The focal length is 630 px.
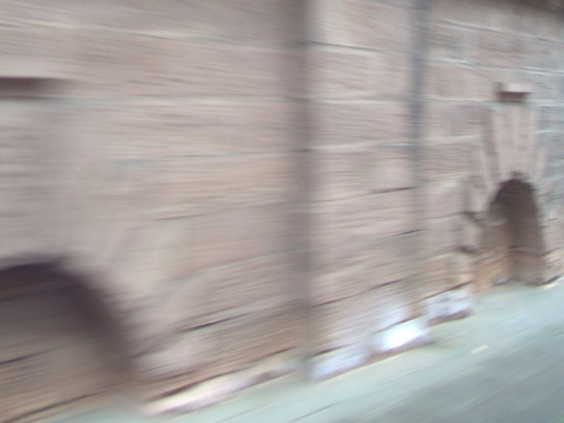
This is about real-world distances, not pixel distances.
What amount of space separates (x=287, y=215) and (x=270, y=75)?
812 millimetres

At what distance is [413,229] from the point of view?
4.45m

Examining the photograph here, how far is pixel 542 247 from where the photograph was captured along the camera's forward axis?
22.1ft

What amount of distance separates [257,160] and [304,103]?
1.59 feet

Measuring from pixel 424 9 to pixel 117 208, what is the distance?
2.65 m

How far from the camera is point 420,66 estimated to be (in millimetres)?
4403

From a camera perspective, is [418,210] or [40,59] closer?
[40,59]

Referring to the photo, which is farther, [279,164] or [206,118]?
[279,164]

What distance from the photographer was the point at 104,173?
9.18 feet

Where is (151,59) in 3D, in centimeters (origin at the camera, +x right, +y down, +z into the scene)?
(-64, -71, 300)

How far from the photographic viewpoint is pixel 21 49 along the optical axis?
99.0 inches

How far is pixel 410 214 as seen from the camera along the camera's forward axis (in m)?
4.42

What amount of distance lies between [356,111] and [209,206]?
3.85ft

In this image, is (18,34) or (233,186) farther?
(233,186)

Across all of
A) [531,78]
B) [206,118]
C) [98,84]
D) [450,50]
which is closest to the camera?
[98,84]

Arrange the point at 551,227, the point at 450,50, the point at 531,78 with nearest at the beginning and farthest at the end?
1. the point at 450,50
2. the point at 531,78
3. the point at 551,227

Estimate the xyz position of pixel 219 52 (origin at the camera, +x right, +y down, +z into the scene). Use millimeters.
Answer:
(-337, -817, 3299)

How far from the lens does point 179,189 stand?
3.17 metres

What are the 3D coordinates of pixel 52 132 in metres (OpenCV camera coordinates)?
(-0.99, -0.32, 2.60)

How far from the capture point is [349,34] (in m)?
3.82

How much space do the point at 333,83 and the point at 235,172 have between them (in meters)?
0.80

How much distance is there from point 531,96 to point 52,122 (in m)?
4.92

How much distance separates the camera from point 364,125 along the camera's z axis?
398cm
